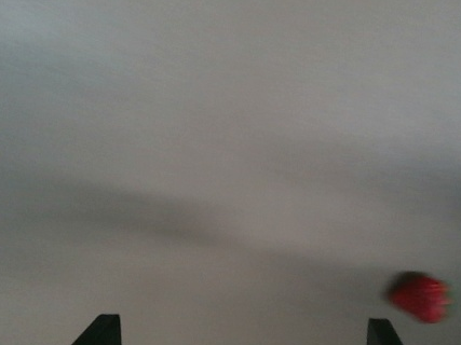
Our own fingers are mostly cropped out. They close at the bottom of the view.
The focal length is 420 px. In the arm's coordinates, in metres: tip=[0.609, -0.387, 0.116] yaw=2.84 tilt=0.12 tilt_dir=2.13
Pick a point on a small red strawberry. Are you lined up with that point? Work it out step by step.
Small red strawberry: at (422, 294)
Going straight down, the gripper lands at: (240, 246)
Gap right in the image ≈ 0.125 m
Gap up in the image ≈ -0.037 m
Image right, in the arm's axes = (cos(yaw), sin(yaw)) = (cos(2.84), sin(2.84)) = (-0.955, 0.297)
Image up, in the arm's axes = (-sin(yaw), cos(yaw)) = (-0.297, -0.955)
Move = gap right · image right + gap up · image up = 0.125 · (-0.955, 0.297) + (-0.037) · (-0.297, -0.955) = (-0.108, 0.072) m
New position = tip + move = (0.609, -0.387) + (-0.108, 0.072) = (0.501, -0.315) m
Distance to move = √((-0.108)² + 0.072²) = 0.130 m
Lined up (within 0.02 m)? 0.130 ≥ 0.02, so no
